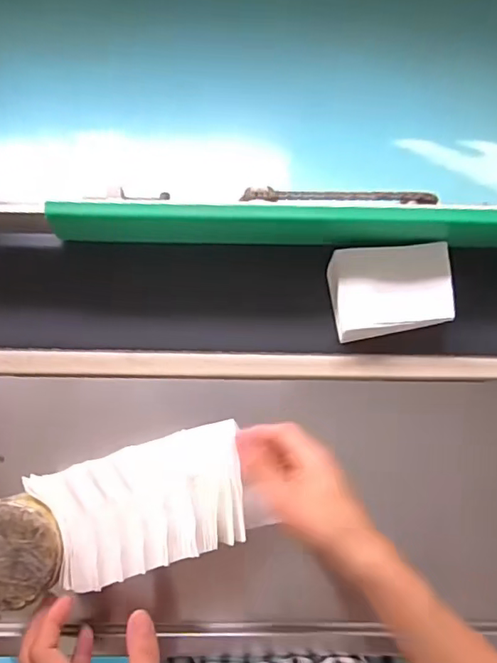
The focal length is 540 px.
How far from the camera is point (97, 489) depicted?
1.333 ft

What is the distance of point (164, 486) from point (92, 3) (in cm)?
172.8

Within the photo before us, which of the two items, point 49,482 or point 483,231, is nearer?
point 49,482

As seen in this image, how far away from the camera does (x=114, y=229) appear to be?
20.18 inches

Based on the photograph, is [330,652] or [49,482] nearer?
[49,482]

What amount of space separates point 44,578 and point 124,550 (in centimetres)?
6.3

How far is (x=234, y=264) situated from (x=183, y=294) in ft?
0.205

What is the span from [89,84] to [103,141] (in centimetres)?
15.5

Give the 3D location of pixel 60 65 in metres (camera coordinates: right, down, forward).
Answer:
(-0.576, -0.774, 1.796)

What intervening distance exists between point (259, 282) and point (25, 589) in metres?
0.381

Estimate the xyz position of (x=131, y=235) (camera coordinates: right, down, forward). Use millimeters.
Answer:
(-110, -83, 523)

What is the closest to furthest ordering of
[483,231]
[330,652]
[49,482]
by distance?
[49,482] → [330,652] → [483,231]

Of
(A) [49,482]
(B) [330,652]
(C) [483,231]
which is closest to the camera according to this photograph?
(A) [49,482]

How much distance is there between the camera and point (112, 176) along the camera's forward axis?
1.929 meters

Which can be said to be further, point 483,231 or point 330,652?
point 483,231

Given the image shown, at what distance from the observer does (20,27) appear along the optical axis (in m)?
1.743

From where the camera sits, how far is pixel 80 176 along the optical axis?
1939 mm

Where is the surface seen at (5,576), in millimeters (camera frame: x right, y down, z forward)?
(-180, 180, 362)

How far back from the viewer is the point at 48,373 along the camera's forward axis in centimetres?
49.9

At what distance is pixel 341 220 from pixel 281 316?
0.117 meters

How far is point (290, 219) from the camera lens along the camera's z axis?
0.552 m

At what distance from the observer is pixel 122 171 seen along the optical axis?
193.6cm

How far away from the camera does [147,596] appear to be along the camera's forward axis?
0.557 meters
